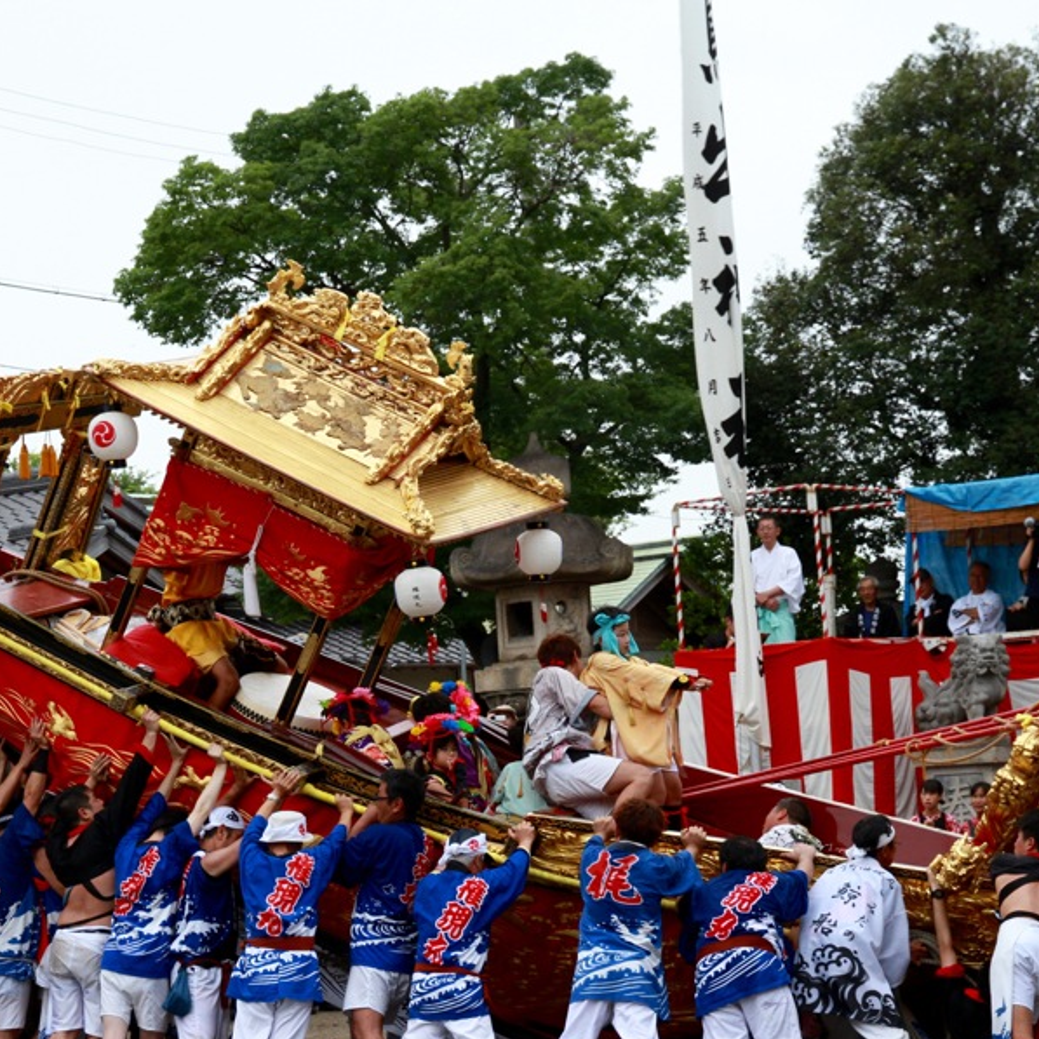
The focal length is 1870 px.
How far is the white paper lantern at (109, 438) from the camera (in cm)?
943.8
